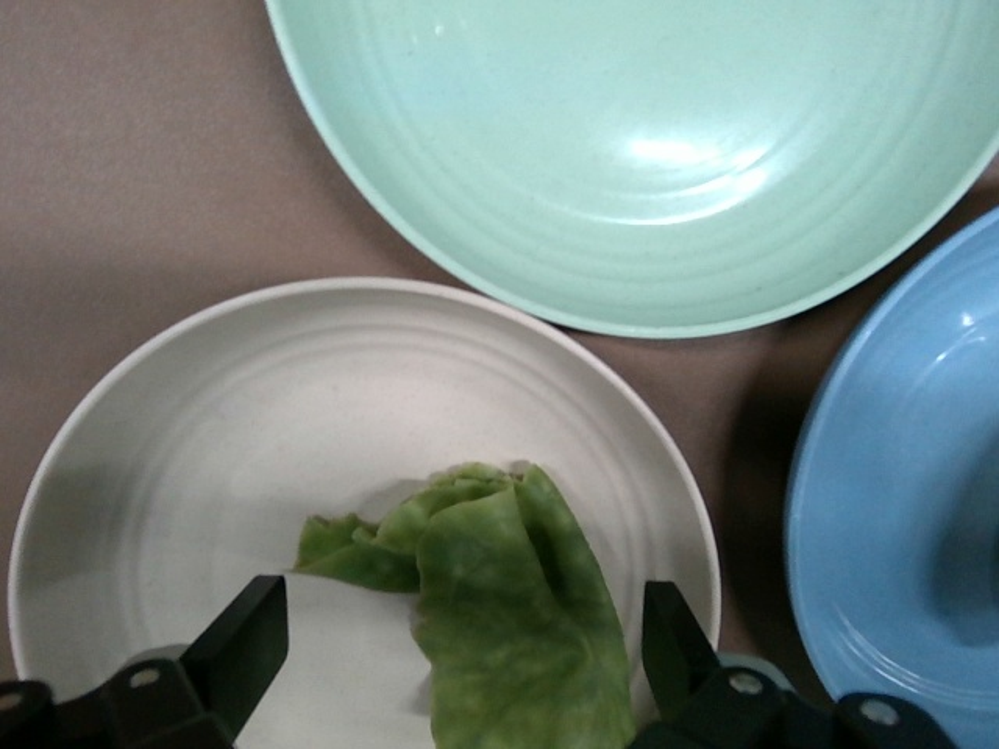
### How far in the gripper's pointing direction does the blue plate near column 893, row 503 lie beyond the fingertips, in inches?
Close to 1.3 in.

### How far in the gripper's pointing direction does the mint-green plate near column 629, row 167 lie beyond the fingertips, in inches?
Close to 0.6 in.

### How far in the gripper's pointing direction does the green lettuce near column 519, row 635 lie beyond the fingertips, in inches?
Close to 0.4 in.

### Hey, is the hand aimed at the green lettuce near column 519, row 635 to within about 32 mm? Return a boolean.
true

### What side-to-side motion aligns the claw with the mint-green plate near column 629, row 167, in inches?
Roughly 1.8 in right for the mint-green plate near column 629, row 167.

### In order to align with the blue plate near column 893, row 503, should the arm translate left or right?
Easy: right.

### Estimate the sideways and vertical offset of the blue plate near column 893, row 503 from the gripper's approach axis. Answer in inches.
The sideways and vertical offset from the gripper's axis to the blue plate near column 893, row 503 is 5.4 in right and 0.8 in up.

